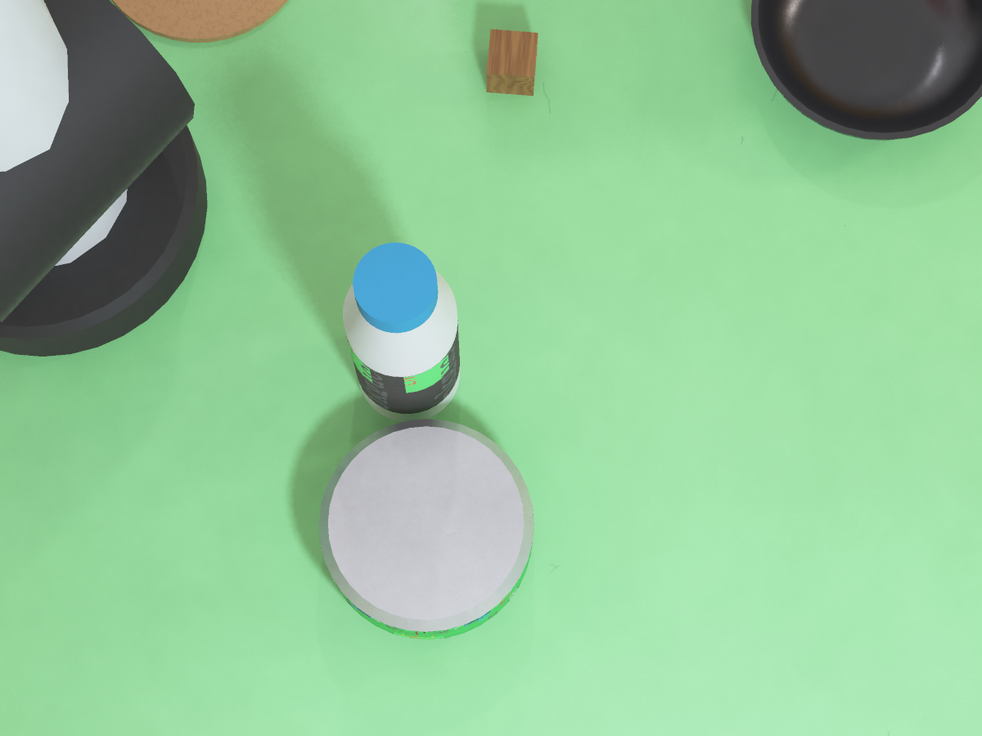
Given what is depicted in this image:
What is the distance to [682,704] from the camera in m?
0.746

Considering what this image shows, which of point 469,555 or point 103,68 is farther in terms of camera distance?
point 469,555

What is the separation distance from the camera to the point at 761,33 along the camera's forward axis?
799 mm

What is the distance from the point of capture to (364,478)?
734 mm

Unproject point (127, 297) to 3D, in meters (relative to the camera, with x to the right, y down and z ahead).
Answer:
(-0.148, -0.029, 0.755)

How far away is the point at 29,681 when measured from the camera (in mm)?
748

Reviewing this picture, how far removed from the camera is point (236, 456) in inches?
30.40

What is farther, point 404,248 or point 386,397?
point 386,397

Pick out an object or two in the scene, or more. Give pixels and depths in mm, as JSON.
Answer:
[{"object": "block", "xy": [511, 62], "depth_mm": 796}, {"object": "bottle", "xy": [403, 333], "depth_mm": 673}]

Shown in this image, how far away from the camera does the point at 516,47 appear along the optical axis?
0.798m

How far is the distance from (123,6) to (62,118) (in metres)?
0.165

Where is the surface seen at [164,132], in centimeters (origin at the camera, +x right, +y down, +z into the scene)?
(-12.4, -9.0, 70.8)

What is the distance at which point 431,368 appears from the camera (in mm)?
705

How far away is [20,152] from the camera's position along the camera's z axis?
0.660m

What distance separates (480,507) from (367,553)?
4.8 centimetres

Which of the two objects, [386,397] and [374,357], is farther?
[386,397]

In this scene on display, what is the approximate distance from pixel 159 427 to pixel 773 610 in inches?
10.40

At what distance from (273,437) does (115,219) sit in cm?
11.0
